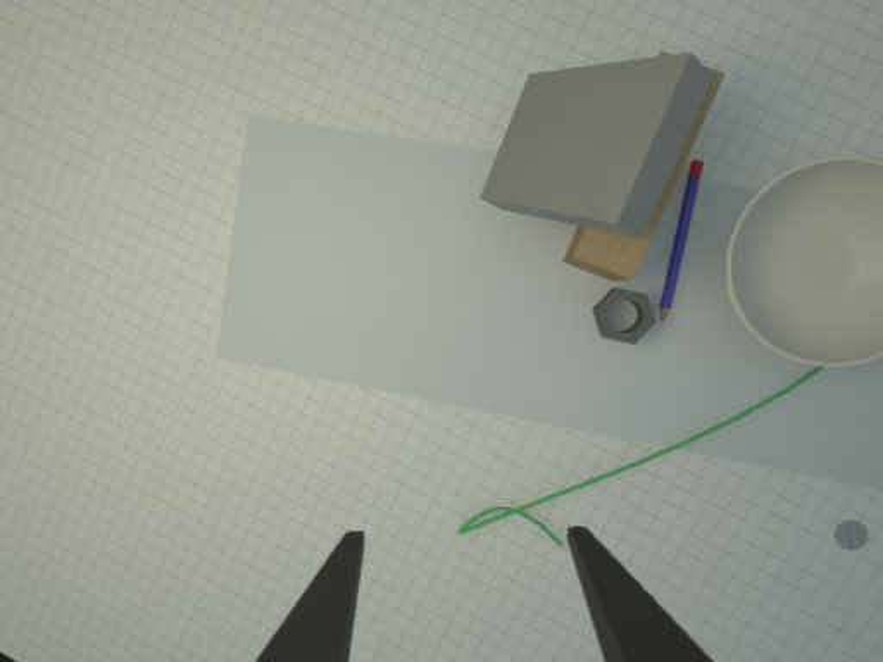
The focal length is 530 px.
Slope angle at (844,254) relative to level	2°
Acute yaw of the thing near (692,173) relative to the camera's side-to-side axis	80°
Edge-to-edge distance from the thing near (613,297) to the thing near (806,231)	0.050 metres
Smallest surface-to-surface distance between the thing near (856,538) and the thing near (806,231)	0.136 metres
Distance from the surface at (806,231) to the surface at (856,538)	0.238 metres
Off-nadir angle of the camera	8°
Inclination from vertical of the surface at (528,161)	40°
